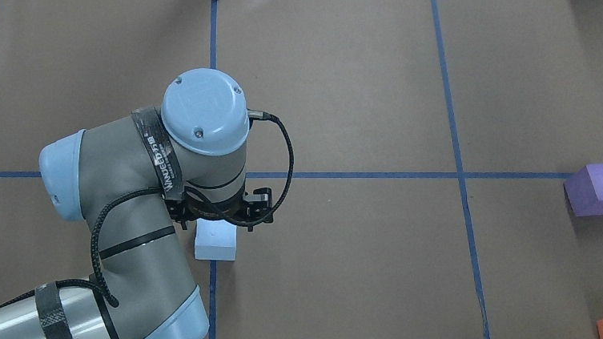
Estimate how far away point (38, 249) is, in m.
0.852
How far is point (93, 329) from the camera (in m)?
0.489
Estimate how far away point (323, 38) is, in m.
0.995
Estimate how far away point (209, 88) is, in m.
0.486
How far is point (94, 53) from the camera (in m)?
0.982
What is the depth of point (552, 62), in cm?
98.5
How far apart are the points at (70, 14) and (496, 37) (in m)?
0.768
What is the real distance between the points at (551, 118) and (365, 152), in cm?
32.5
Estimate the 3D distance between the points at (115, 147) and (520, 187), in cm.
69.6
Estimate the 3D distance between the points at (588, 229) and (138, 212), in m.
0.741
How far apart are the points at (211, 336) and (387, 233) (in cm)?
31.3
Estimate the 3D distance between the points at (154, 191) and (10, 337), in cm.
17.7
